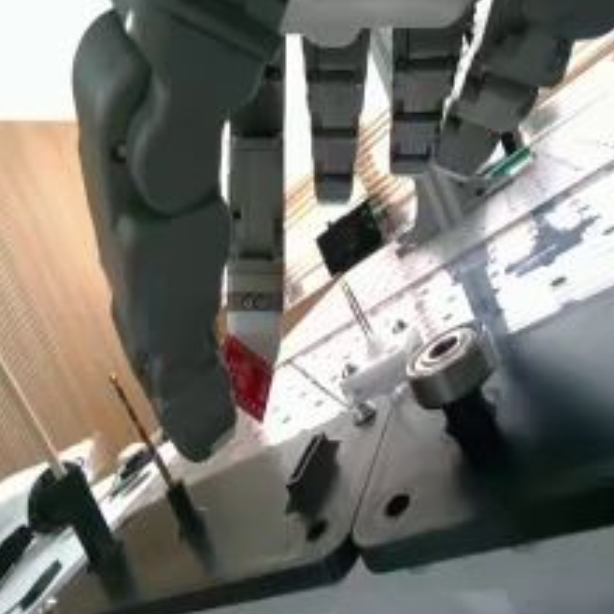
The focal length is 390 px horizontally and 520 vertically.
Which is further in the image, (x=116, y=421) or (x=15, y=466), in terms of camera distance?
(x=116, y=421)

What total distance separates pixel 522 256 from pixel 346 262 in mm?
2399

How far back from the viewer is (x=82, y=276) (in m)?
2.87

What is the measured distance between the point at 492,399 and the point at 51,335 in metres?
2.99

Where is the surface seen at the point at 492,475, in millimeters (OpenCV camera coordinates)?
(41, 28, 85)

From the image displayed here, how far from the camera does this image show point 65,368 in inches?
99.65

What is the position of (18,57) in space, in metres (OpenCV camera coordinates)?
(-1.915, -1.248, 2.547)

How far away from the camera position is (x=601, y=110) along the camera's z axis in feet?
1.51

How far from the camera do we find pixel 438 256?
352mm

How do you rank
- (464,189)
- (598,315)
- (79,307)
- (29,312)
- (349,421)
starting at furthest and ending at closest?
1. (79,307)
2. (29,312)
3. (464,189)
4. (349,421)
5. (598,315)

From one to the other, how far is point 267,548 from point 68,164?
12.043ft

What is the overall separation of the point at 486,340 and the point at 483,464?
2.5 centimetres

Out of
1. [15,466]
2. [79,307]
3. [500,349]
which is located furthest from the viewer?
[79,307]

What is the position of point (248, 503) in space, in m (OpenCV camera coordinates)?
(-0.023, 0.058, 0.152)

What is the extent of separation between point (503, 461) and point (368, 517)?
0.04 metres

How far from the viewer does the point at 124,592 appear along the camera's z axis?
15.5cm

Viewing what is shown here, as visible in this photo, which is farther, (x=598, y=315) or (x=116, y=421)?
(x=116, y=421)

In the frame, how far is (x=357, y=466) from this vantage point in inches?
4.88

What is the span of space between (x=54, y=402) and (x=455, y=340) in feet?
9.32

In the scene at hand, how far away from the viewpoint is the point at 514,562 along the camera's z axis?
0.07 meters

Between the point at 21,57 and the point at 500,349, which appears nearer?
the point at 500,349

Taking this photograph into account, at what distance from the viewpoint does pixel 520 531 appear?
76 millimetres

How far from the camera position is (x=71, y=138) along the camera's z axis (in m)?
3.21
